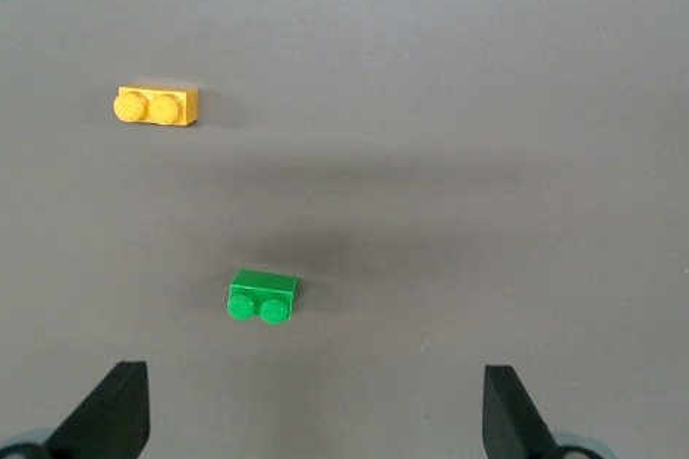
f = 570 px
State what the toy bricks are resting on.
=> A plain grey surface.
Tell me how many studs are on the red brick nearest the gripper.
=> That brick is green, with two studs.
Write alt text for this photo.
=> Two small toy bricks, one yellow and one green, lie apart on a grey surface in front of a black gripper.
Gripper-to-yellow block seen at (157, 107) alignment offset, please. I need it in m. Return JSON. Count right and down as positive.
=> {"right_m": -0.167, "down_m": -0.080}
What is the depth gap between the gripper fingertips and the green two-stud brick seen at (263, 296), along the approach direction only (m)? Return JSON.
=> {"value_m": 0.373}
